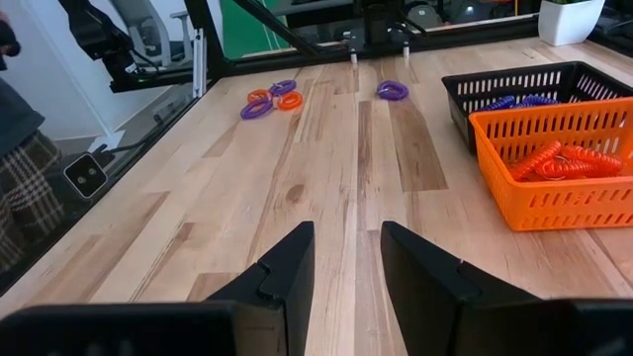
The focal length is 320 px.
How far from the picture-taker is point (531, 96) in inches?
14.74

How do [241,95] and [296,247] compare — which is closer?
[296,247]

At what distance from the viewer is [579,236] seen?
238mm

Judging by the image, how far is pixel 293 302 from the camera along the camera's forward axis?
2.58 inches

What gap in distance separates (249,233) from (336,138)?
17.9cm

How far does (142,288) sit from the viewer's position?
26.8 cm

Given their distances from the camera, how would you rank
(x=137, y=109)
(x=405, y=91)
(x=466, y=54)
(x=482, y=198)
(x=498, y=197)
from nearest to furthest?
(x=498, y=197) < (x=482, y=198) < (x=405, y=91) < (x=466, y=54) < (x=137, y=109)

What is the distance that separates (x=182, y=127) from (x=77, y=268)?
28.8 cm

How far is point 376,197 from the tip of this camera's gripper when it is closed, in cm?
20.8

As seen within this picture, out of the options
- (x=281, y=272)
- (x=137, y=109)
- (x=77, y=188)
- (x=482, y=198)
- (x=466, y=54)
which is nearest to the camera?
(x=281, y=272)

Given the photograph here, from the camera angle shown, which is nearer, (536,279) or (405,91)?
(536,279)

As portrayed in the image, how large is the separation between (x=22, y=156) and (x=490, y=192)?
488 millimetres

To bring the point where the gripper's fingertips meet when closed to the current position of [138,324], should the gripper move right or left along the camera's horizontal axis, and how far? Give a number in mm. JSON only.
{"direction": "left", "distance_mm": 31}

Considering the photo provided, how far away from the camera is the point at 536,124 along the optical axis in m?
0.292

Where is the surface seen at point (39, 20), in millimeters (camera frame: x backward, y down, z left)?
(-1561, -777, 1376)

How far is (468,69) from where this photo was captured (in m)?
0.537

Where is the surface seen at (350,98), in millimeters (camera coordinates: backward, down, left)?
(-515, -129, -48)

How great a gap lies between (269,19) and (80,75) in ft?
5.399

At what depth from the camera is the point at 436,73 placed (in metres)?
0.543

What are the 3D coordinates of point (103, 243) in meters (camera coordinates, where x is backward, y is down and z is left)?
(-0.324, 0.066, 0.221)

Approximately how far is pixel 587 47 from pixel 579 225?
1.519 ft

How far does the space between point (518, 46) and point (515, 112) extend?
1.298 feet

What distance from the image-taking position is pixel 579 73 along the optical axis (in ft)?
1.159

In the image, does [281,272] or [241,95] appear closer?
[281,272]

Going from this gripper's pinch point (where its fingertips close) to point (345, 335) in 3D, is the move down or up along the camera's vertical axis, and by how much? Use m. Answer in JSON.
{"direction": "down", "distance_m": 0.083}

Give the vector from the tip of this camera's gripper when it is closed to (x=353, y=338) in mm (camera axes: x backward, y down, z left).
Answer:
(-96, 84, -11)

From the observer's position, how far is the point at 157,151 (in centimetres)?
47.5
